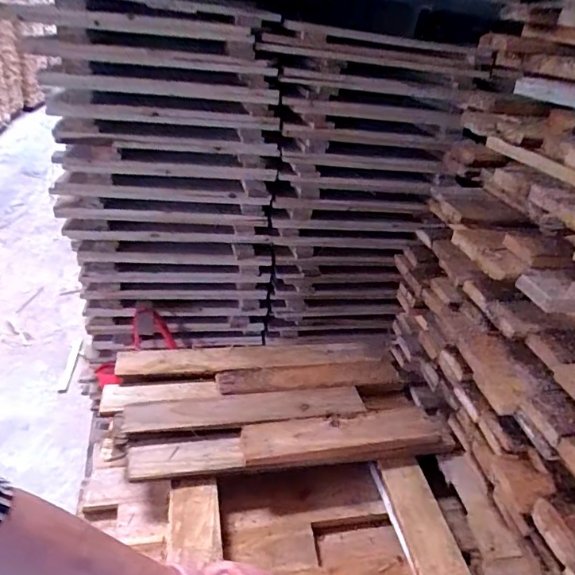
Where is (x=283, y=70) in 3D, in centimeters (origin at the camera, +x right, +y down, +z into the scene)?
(-1.0, -47.9, 100.6)

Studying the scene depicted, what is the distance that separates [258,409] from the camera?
714mm

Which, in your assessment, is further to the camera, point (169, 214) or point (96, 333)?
point (96, 333)

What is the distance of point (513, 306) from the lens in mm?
594

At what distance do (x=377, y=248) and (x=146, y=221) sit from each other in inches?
24.46

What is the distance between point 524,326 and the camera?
0.544 metres

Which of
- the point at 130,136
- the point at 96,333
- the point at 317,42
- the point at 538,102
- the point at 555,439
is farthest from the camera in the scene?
the point at 96,333

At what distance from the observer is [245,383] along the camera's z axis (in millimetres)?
766

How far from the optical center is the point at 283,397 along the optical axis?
2.454 ft

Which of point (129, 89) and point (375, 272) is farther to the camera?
point (375, 272)

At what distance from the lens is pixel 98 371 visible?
4.358 ft

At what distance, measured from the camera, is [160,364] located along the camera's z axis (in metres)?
0.784

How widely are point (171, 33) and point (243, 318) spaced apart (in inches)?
30.04

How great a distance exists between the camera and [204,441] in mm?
668

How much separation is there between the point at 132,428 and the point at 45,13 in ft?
2.866

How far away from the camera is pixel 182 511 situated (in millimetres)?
592

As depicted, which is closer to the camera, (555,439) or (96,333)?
(555,439)

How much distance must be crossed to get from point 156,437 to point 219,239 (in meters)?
0.641

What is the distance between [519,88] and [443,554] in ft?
2.101

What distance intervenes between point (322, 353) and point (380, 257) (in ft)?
1.662

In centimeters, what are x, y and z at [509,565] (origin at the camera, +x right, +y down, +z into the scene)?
(27.3, 34.2, 56.1)

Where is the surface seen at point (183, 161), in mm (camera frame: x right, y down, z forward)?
(-253, -305, 1105)

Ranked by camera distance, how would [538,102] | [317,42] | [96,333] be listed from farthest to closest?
[96,333] > [317,42] > [538,102]
